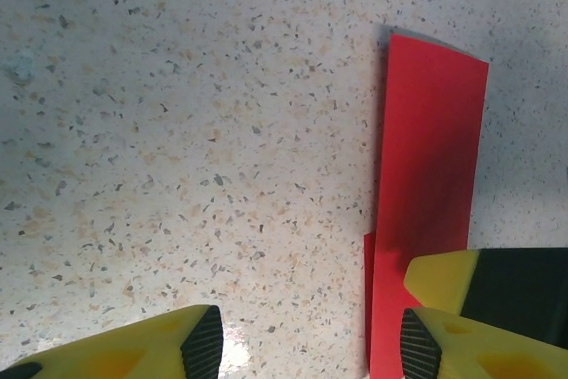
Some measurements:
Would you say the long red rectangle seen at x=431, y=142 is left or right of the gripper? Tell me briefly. The long red rectangle seen at x=431, y=142? right.
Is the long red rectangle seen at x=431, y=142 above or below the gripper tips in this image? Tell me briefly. The long red rectangle seen at x=431, y=142 appears above the gripper tips in the image.
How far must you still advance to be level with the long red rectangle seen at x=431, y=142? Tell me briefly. 14.7 centimeters or so.
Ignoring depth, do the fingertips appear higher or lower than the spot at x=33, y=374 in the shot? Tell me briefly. In the shot, the fingertips appear higher than the spot at x=33, y=374.
